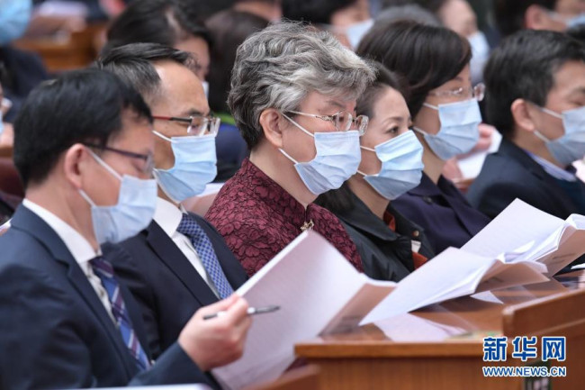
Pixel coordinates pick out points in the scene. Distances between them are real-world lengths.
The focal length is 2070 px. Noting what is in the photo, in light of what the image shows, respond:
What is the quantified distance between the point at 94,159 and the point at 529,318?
1.08 m

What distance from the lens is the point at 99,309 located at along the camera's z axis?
4.30 meters

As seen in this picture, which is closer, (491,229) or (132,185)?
(132,185)

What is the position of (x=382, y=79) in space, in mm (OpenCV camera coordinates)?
(312, -397, 7133)

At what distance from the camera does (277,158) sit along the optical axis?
6113mm

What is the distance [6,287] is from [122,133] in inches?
20.7

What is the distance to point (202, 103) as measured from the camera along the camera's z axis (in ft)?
19.2

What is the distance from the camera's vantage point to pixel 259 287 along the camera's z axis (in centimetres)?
423

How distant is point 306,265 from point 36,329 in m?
0.60

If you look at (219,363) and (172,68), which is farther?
(172,68)

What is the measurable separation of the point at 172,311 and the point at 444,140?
3254 mm

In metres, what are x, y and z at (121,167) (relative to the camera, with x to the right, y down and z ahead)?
(-0.37, -0.06, 4.44)

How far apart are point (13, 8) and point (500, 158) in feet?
11.0

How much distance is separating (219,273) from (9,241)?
1193 mm

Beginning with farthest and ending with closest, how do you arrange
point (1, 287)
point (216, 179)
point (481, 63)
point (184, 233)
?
point (481, 63) > point (216, 179) > point (184, 233) > point (1, 287)

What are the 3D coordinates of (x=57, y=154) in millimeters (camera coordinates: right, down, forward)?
(-489, -84, 4297)

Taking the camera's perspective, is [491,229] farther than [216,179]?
No

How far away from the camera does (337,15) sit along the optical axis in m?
12.5

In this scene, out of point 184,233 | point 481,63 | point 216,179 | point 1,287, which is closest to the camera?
point 1,287

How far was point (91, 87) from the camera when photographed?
433cm

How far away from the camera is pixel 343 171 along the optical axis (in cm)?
621

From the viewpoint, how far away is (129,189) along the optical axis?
446 cm

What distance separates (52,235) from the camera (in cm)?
429
